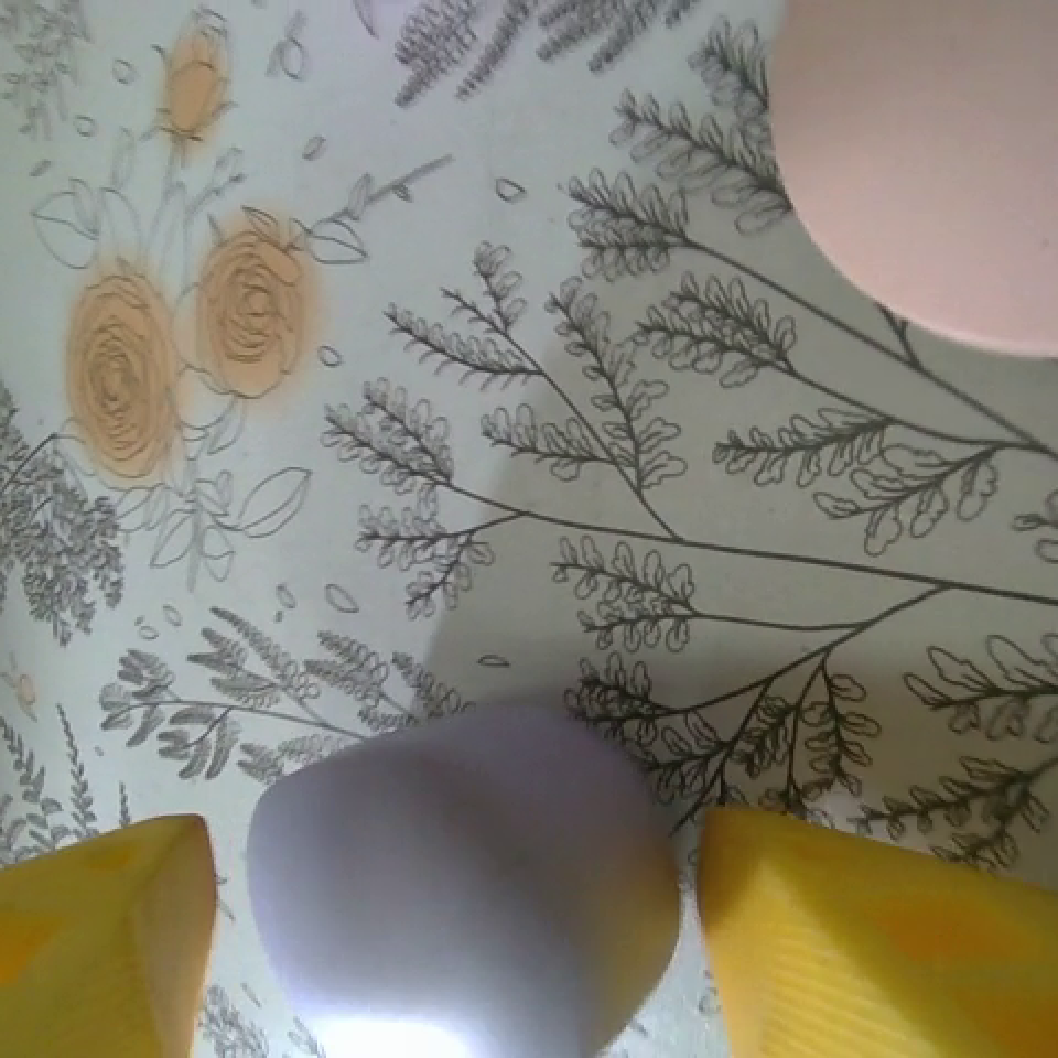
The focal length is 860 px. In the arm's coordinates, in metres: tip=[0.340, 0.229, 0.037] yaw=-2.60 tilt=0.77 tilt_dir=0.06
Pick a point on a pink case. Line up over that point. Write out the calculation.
Pink case: pixel (970, 153)
Going straight down, the gripper lands at: (458, 856)
Offset right in the picture ≈ 0.047 m
Offset up in the picture ≈ 0.062 m
Picture right, in the arm's axes = (cos(yaw), sin(yaw)) = (cos(-2.60), sin(-2.60)) = (-0.857, -0.516)
Picture up, in the arm's axes = (-sin(yaw), cos(yaw)) = (0.516, -0.857)
Move = offset right × picture right + offset up × picture up = 0.047 × (-0.857, -0.516) + 0.062 × (0.516, -0.857) = (-0.008, -0.077) m
New position = tip + move = (0.340, 0.229) + (-0.008, -0.077) = (0.332, 0.152) m
Length of the move = √((-0.008)² + (-0.077)²) = 0.077 m
Lined up before the move (within 0.02 m)? 0.077 ≥ 0.02, so no
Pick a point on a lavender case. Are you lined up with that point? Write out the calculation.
Lavender case: pixel (466, 858)
Going straight down, the gripper lands at: (458, 856)
Offset right in the picture ≈ 0.005 m
Offset up in the picture ≈ 0.002 m
Picture right, in the arm's axes = (cos(yaw), sin(yaw)) = (cos(-2.60), sin(-2.60)) = (-0.857, -0.516)
Picture up, in the arm's axes = (-sin(yaw), cos(yaw)) = (0.516, -0.857)
Move = offset right × picture right + offset up × picture up = 0.005 × (-0.857, -0.516) + 0.002 × (0.516, -0.857) = (-0.003, -0.004) m
New position = tip + move = (0.340, 0.229) + (-0.003, -0.004) = (0.337, 0.225) m
Length of the move = √((-0.003)² + (-0.004)²) = 0.005 m
Lined up (within 0.02 m)? 0.005 < 0.02, so yes
